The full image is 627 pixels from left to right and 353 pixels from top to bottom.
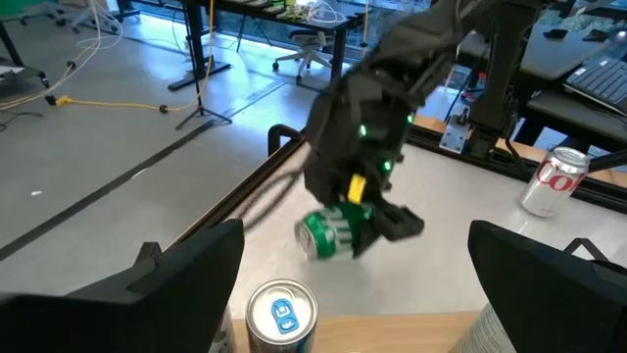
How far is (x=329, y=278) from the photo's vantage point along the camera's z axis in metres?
0.455

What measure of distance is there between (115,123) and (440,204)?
2.406 metres

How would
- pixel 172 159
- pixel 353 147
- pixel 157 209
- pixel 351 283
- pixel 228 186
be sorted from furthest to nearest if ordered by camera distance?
1. pixel 172 159
2. pixel 228 186
3. pixel 157 209
4. pixel 351 283
5. pixel 353 147

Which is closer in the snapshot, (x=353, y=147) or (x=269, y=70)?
(x=353, y=147)

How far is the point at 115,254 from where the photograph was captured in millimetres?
1411

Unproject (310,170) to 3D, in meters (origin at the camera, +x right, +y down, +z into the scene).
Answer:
(-0.007, -0.011, 0.355)

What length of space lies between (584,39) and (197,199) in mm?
1835

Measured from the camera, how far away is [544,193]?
0.560 metres

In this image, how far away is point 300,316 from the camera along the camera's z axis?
22.0 cm

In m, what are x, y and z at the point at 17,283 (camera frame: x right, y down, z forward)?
(-1.208, 0.420, 1.269)

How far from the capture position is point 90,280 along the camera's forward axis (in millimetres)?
1301

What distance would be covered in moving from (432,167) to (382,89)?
448 millimetres

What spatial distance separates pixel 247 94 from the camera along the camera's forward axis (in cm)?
276.3

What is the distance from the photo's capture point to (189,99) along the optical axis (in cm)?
260.3

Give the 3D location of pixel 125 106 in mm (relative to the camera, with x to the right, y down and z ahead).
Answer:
(-1476, -567, 2437)

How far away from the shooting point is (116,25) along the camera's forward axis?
366.8 cm

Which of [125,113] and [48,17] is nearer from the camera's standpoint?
[125,113]

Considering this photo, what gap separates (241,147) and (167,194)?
60.1 centimetres

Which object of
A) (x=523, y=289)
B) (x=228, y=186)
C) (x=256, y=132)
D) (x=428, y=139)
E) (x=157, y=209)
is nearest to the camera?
(x=523, y=289)

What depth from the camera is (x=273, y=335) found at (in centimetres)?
20.9

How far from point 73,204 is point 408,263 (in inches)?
71.46

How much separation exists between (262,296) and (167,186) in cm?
175.3

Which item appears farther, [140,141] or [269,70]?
[269,70]
